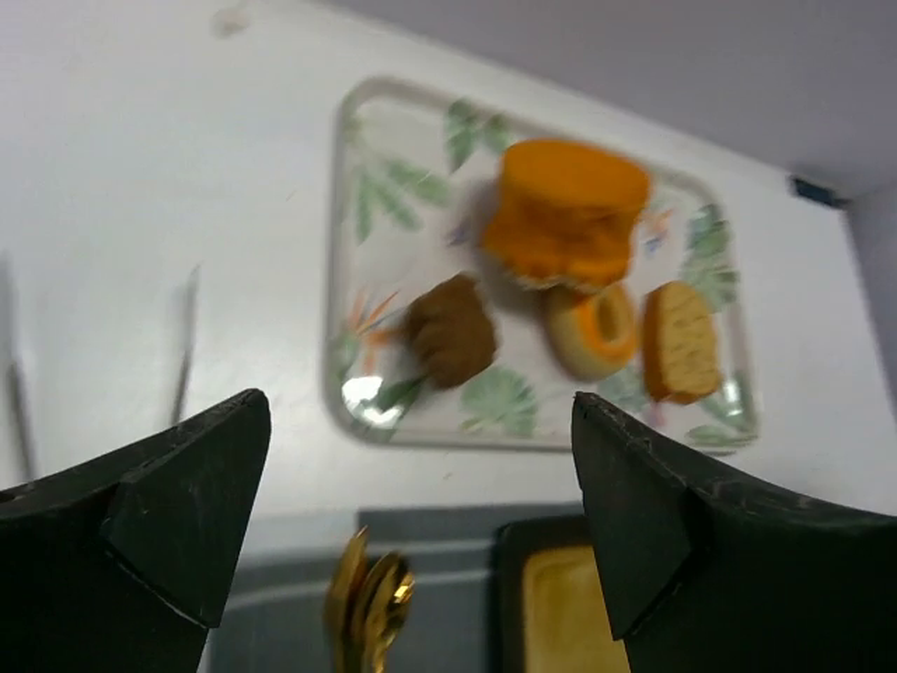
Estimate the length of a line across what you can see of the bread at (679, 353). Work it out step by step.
Actual size ≈ 11.5 cm
Edge pixels: (672, 282), (685, 402)
Size in the image = √((685 − 672)² + (402 − 282)²) = 121 px
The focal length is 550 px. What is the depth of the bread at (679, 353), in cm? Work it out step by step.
Distance = focal length × actual size ÷ size in the image = 550 × 11.5 ÷ 121 = 52.3 cm
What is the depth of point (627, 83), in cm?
58.2
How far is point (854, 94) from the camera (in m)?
0.613
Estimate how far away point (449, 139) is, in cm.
49.1
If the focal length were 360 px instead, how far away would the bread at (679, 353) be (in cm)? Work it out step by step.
Distance = focal length × actual size ÷ size in the image = 360 × 11.5 ÷ 121 = 34.2 cm
